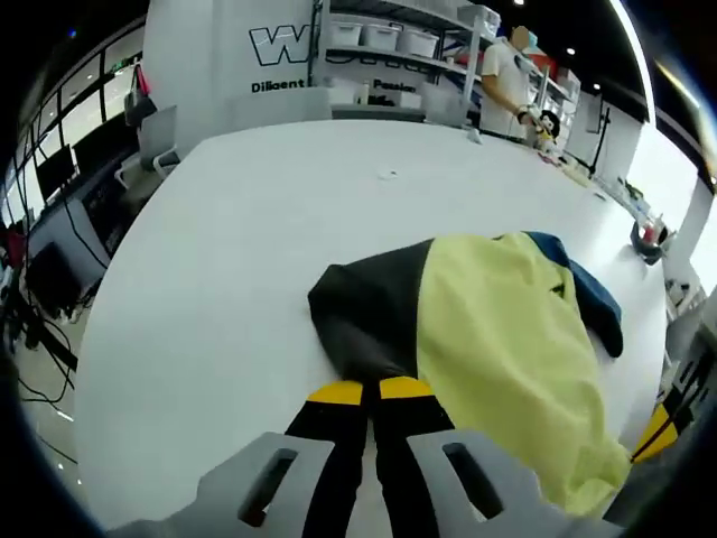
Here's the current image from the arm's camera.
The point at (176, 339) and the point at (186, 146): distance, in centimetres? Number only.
247.9
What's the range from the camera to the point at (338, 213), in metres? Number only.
0.293
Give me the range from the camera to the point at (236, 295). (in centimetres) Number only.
19.1
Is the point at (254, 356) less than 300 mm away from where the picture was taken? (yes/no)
yes
